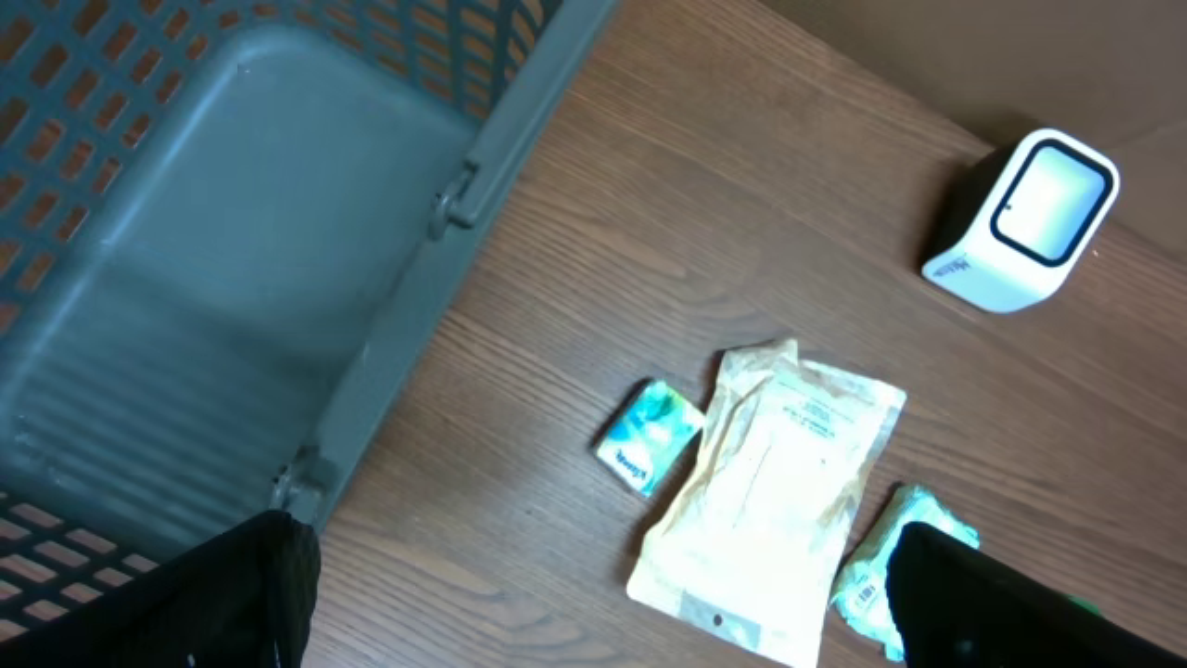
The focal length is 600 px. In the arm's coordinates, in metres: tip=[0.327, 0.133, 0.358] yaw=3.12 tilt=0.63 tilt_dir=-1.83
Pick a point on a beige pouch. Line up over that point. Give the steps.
Beige pouch: pixel (744, 546)
Where the gripper would land: (511, 453)
Offset right in the image ≈ 0.167 m
Offset up in the image ≈ -0.065 m
Image right, in the arm's axes = (cos(yaw), sin(yaw)) = (cos(3.12), sin(3.12)) = (-1.000, 0.022)
Image up, in the arm's axes = (-sin(yaw), cos(yaw)) = (-0.022, -1.000)
Move = offset right * image right + offset up * image up = 0.167 * (-1.000, 0.022) + (-0.065) * (-0.022, -1.000) = (-0.166, 0.069) m
Goal = tip + move = (0.327, 0.133) + (-0.166, 0.069) = (0.161, 0.202) m
Length of the move = sqrt((-0.166)^2 + 0.069^2) = 0.180 m
Lined up before the move (within 0.02 m)? 0.180 >= 0.02, so no
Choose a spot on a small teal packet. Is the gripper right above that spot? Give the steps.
Small teal packet: pixel (657, 425)
Where the gripper would land: (511, 453)
Offset right in the image ≈ 0.103 m
Offset up in the image ≈ 0.021 m
Image right, in the arm's axes = (cos(yaw), sin(yaw)) = (cos(3.12), sin(3.12)) = (-1.000, 0.022)
Image up, in the arm's axes = (-sin(yaw), cos(yaw)) = (-0.022, -1.000)
Move = offset right * image right + offset up * image up = 0.103 * (-1.000, 0.022) + 0.021 * (-0.022, -1.000) = (-0.103, -0.019) m
Goal = tip + move = (0.327, 0.133) + (-0.103, -0.019) = (0.224, 0.114) m
Length of the move = sqrt((-0.103)^2 + (-0.019)^2) = 0.105 m
Lined up (within 0.02 m)? 0.105 >= 0.02, so no
